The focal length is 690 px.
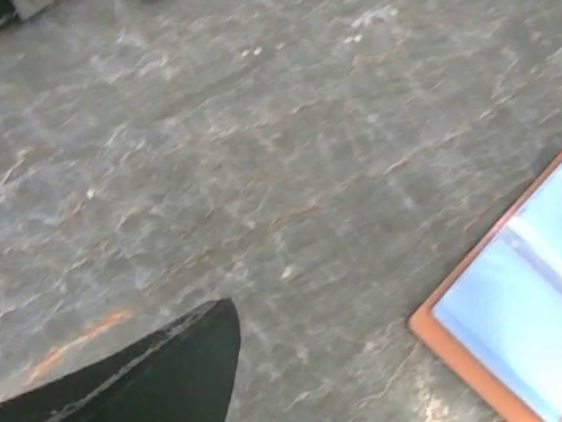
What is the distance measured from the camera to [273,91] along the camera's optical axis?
0.408 m

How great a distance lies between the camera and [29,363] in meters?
0.357

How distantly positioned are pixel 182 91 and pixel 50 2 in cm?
7.5

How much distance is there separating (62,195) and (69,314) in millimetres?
61

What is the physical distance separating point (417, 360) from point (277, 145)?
14.3cm

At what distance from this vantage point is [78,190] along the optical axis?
0.384 m

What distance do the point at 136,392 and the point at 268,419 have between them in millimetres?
262

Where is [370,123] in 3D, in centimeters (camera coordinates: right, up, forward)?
(5.3, 5.1, 40.7)

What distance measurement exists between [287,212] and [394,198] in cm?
6.1

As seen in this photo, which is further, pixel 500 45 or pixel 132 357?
pixel 500 45

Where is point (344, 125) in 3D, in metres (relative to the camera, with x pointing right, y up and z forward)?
(0.038, 0.050, 0.405)

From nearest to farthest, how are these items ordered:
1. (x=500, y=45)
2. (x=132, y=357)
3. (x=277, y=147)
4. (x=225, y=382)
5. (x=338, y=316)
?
1. (x=132, y=357)
2. (x=225, y=382)
3. (x=338, y=316)
4. (x=277, y=147)
5. (x=500, y=45)

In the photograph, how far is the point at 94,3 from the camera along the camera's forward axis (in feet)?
1.363

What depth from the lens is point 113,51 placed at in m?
0.408

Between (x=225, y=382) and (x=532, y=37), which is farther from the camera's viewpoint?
(x=532, y=37)

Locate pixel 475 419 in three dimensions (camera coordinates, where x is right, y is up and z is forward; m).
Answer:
(0.104, -0.114, 0.360)

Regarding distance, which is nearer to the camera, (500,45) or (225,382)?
(225,382)

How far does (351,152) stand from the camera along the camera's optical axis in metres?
0.401

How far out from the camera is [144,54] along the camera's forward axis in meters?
0.409

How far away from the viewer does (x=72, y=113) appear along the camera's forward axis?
39.6 centimetres

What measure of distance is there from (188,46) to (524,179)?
210 millimetres

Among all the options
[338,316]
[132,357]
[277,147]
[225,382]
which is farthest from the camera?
[277,147]

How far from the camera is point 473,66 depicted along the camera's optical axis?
42.4 cm
